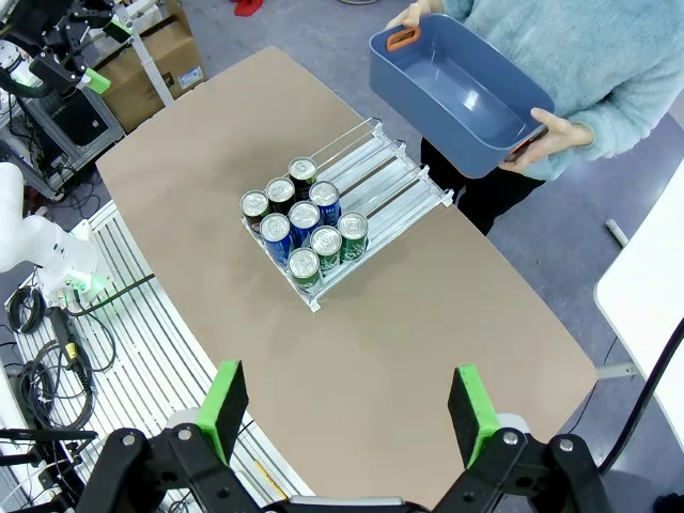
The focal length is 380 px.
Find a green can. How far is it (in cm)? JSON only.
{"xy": [353, 224], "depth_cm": 63.6}
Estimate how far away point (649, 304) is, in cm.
73.6
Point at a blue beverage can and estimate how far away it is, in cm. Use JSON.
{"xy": [305, 216], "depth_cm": 64.1}
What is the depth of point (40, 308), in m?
0.842
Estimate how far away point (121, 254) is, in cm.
91.6
